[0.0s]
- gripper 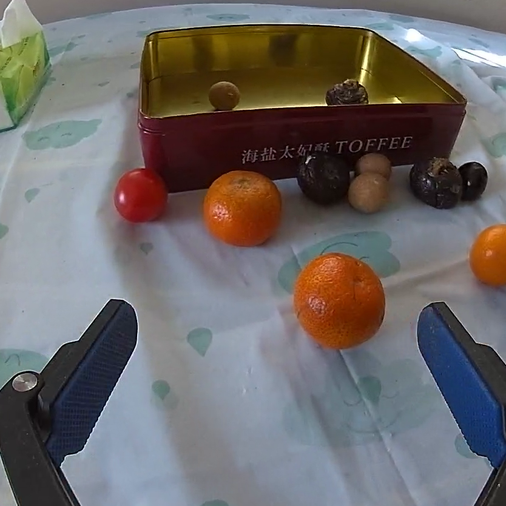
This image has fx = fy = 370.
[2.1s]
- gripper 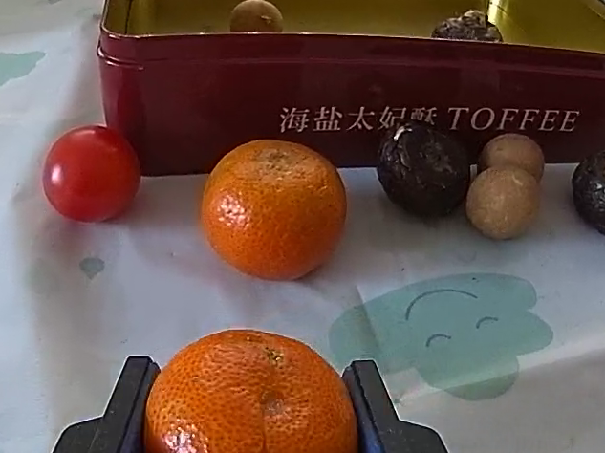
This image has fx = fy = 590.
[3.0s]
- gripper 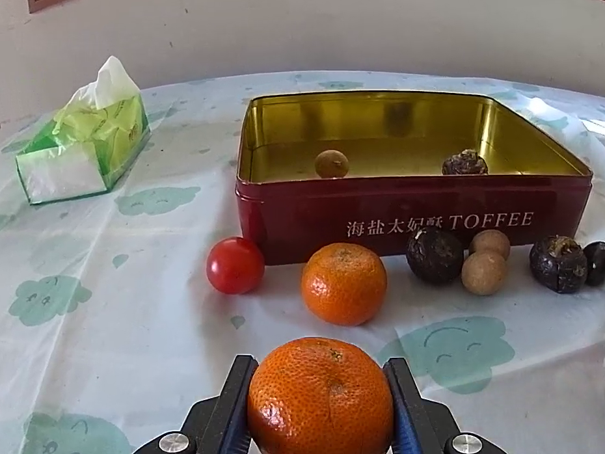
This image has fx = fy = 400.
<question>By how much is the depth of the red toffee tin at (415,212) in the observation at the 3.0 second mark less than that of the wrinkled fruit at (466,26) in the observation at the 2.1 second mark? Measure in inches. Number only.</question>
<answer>1.7</answer>
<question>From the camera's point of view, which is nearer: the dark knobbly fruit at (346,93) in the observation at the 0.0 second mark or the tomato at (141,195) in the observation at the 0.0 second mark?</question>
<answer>tomato</answer>
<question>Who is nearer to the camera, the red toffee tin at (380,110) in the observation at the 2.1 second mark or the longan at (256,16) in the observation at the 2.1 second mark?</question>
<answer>red toffee tin</answer>
